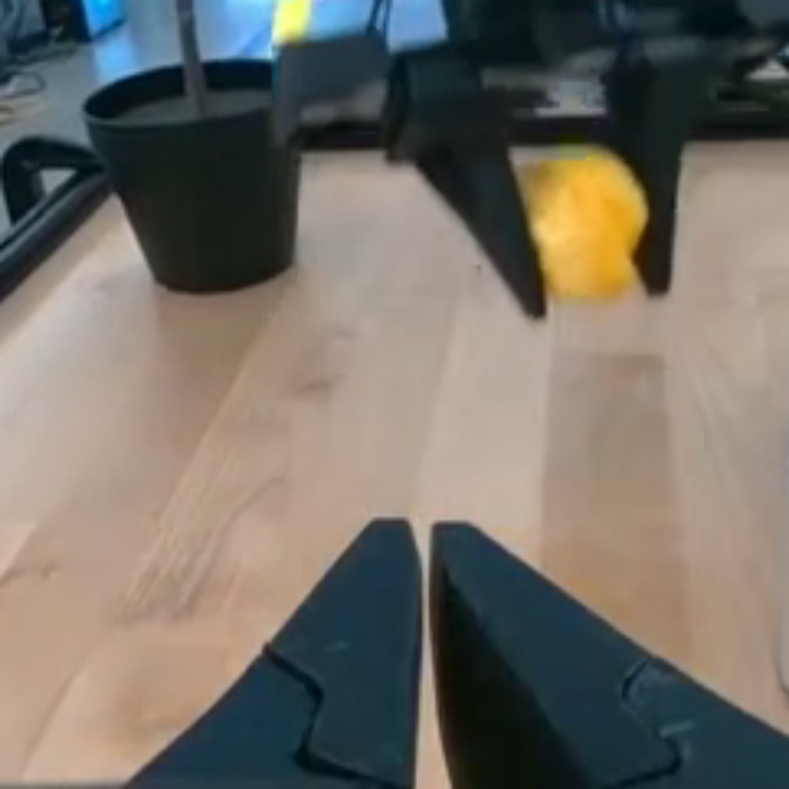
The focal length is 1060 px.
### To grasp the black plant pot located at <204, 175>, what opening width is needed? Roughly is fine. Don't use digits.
Nine centimetres.

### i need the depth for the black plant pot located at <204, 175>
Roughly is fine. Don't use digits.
Fifty-two centimetres.

